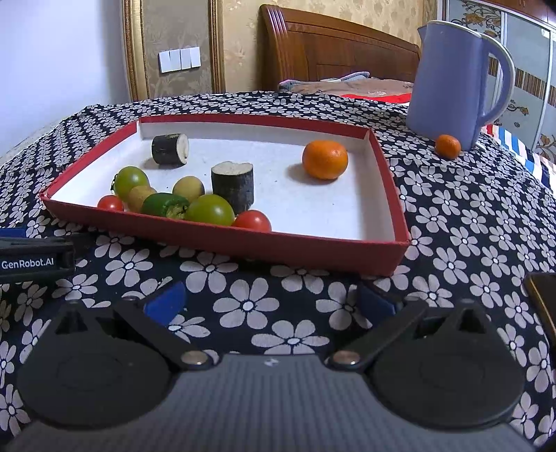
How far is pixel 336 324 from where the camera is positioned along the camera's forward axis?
0.132 metres

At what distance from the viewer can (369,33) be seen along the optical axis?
1.339 meters

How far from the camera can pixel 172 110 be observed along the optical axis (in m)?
0.487

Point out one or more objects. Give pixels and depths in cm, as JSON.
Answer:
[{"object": "small orange", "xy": [448, 145], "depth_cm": 31.2}, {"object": "red tray", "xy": [222, 244], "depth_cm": 16.6}, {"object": "black floral cloth", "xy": [469, 225], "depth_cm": 20.0}, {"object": "blue jug", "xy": [452, 83], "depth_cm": 31.7}]

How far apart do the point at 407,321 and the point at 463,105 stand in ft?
1.490

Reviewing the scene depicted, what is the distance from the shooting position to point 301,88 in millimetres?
1019

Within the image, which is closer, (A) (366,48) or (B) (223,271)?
(B) (223,271)

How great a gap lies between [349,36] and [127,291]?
171.4 centimetres

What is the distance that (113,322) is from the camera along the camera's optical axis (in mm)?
70

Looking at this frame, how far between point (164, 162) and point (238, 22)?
3.533ft

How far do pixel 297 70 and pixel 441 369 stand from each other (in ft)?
4.355

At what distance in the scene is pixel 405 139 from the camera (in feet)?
1.219

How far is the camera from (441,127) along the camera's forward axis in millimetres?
365

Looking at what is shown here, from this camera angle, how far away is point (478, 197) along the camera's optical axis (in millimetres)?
233

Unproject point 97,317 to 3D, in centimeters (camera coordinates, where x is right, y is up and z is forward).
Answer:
(-5.6, -3.1, 6.6)

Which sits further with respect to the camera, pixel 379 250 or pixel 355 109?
pixel 355 109

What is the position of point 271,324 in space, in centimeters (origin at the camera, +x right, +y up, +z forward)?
(0.1, -5.8, 13.5)

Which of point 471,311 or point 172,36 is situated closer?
point 471,311
